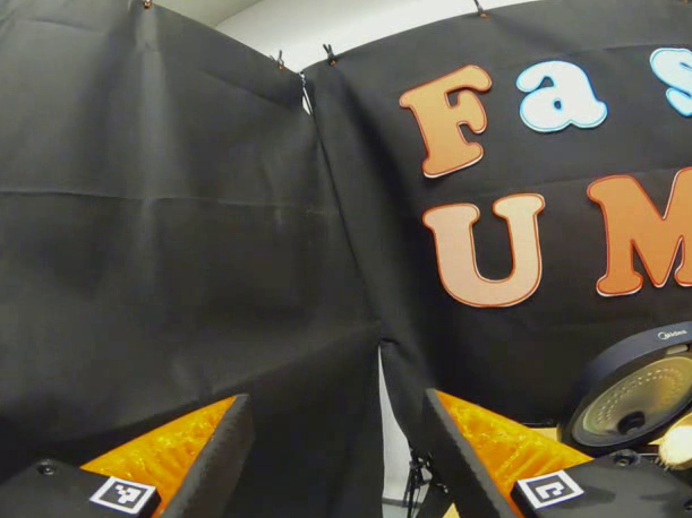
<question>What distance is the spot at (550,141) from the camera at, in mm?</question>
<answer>772mm.</answer>
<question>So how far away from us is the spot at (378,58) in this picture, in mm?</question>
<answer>1030mm.</answer>
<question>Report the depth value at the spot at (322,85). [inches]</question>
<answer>45.1in.</answer>
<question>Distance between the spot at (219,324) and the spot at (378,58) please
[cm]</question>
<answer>104.3cm.</answer>
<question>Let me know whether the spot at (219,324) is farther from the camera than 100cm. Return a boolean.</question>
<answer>False</answer>
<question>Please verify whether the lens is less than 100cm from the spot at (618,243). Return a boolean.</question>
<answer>True</answer>
